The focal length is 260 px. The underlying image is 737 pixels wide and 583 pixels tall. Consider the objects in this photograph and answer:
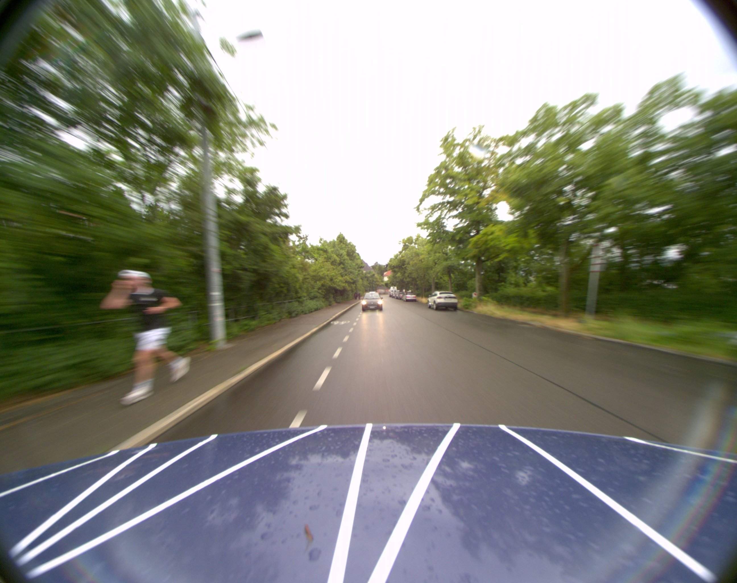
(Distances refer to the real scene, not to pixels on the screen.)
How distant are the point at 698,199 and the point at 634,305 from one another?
4.52 meters

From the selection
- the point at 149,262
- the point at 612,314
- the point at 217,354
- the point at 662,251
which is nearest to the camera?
the point at 149,262

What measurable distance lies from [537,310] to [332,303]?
18.7 m

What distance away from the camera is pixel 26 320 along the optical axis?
13.2ft

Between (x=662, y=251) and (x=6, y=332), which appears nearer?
(x=6, y=332)

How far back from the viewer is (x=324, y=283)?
2254 centimetres

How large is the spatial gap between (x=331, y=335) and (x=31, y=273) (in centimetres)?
766

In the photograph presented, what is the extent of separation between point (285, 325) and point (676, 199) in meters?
14.9

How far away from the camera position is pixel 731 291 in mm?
8865

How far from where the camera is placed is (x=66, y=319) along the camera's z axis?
4.49 metres

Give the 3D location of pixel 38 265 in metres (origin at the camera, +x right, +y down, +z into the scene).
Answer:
(-5.11, -0.45, 3.98)

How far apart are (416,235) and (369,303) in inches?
1230

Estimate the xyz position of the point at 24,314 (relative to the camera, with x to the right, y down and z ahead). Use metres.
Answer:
(-5.03, 0.29, 3.77)

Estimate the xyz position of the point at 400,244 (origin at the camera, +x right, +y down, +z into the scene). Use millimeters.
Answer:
(5778, -9633, 49562)

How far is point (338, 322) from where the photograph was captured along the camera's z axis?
14.4 m

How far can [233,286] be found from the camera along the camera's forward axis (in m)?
8.73

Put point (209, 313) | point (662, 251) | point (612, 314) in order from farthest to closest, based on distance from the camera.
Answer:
point (612, 314)
point (662, 251)
point (209, 313)

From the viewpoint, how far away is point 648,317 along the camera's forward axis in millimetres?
10423

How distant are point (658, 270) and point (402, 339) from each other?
37.8 feet

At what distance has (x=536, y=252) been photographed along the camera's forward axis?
1290 centimetres

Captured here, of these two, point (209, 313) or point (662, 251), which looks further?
point (662, 251)

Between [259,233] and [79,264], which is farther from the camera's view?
[259,233]

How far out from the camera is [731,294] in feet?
29.2
